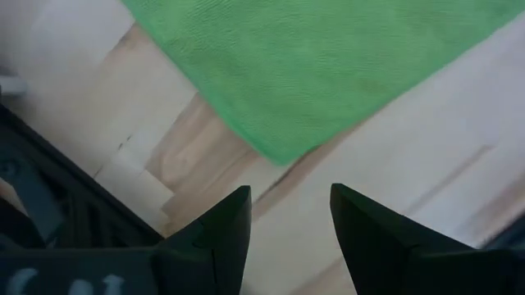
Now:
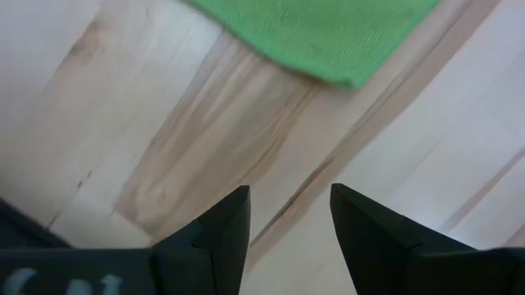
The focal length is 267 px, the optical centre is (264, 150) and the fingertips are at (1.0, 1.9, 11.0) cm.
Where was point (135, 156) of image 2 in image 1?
[164, 128]
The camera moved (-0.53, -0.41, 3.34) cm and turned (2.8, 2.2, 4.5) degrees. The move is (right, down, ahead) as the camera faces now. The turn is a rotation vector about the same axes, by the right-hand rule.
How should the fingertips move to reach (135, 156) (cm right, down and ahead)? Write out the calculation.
In image 1: (164, 128)
Lens distortion: small
Without the rotation = (164, 128) rotated by (-2.8, -2.2, -4.5) degrees = (151, 149)
Shift in x = 151 − 135 = 16 px
Pixels from centre = 151 − 264 = -113 px
Depth = (focal length × move right − pixels from centre × move ahead) ÷ shift = (267 × (-0.53) − (-113) × 3.34) ÷ 16 = (-141.51 − (-377.42)) ÷ 16 = 235.91 ÷ 16 = 14.7 cm
Right of the camera = (x − centre x) × depth ÷ focal length = (135 − 264) × 14.7 ÷ 267 = -7.1 cm
Down from the camera = (y − centre y) × depth ÷ focal length = (156 − 150) × 14.7 ÷ 267 = 0.3 cm
From the fingertips = (right, down, depth) − fingertips = (-7.1, 0.3, 14.7) − (1.0, 1.9, 11.0) = (-8.1, -1.6, 3.7) cm
Between the fingers? no
